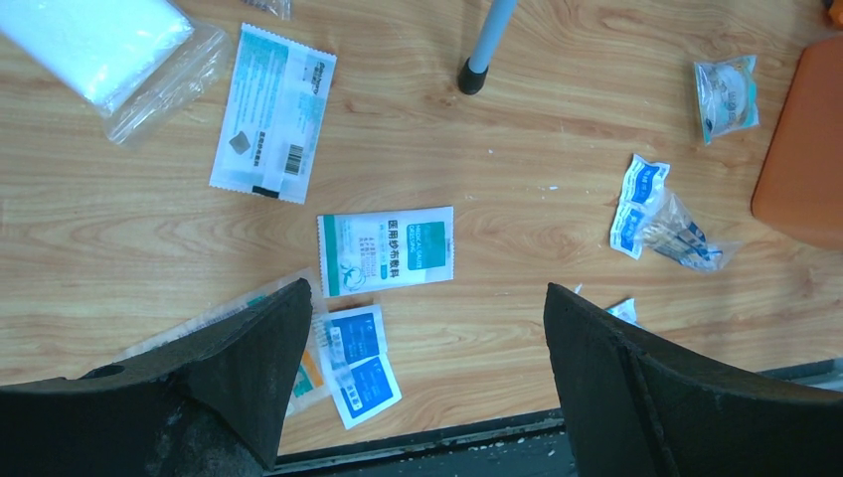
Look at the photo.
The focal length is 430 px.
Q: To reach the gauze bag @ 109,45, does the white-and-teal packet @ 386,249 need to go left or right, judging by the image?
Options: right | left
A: left
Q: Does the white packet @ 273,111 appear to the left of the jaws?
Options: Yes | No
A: Yes
